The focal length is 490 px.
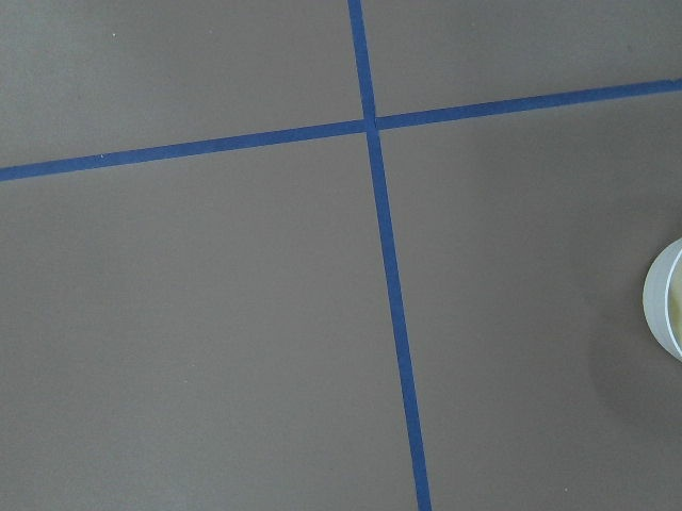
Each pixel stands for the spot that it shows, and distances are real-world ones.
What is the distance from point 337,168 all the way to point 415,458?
227 mm

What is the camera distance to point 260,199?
0.378 metres

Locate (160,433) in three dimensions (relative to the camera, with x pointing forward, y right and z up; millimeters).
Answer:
(374, -137, -133)

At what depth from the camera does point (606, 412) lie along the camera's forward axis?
37.3 centimetres

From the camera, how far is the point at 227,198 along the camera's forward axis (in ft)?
1.240

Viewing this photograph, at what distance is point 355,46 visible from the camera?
0.381m

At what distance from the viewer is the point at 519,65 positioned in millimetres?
380

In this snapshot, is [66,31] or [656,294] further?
[66,31]

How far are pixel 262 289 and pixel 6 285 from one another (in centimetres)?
19.6

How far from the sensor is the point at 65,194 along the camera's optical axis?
0.378m

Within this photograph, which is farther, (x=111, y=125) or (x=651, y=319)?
(x=111, y=125)

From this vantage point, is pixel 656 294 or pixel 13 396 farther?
pixel 13 396

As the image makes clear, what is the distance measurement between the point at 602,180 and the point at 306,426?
29.3cm

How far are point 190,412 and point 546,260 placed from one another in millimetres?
293

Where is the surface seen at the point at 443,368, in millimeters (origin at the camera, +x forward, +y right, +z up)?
(374, 78, -84)

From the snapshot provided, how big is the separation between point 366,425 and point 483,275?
0.473 ft

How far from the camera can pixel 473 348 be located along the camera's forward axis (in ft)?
1.228

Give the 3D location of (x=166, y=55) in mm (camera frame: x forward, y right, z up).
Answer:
(381, -134, 156)

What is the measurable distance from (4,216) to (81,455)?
19.2cm

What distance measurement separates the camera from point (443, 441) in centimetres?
37.3

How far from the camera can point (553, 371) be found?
1.226ft
